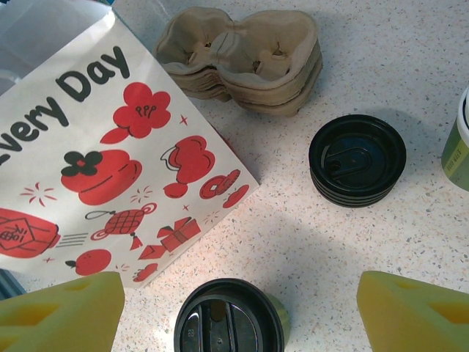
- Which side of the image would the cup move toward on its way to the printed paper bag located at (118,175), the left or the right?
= left
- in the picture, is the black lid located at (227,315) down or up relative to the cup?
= down
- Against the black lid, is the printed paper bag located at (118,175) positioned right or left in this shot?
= left
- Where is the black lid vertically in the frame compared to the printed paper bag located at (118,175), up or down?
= down
